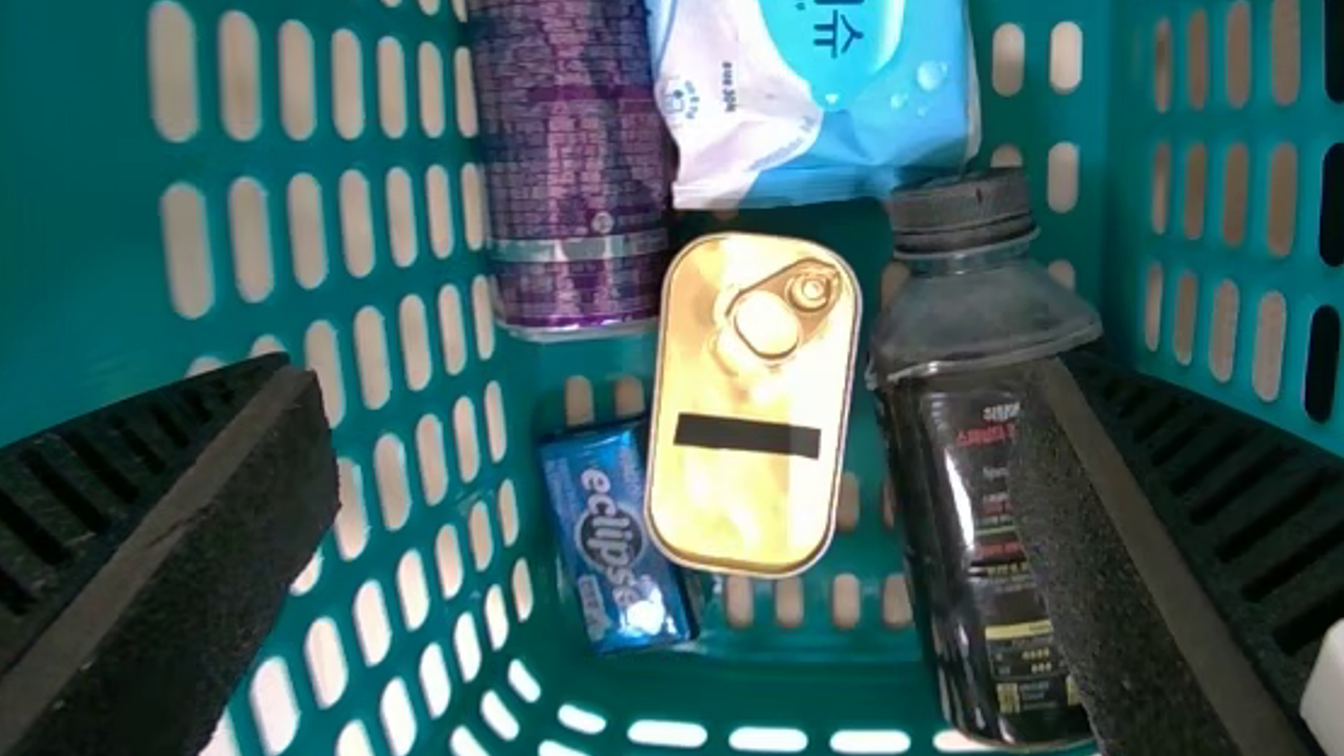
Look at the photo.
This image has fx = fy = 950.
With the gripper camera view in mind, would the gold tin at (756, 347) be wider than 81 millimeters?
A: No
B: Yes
A
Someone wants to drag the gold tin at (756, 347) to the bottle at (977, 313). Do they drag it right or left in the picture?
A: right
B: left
A
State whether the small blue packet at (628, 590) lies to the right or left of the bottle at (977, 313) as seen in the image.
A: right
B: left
B
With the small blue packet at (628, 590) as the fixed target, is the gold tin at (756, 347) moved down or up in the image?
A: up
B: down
B
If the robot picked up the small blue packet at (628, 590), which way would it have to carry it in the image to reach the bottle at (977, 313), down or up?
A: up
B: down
A
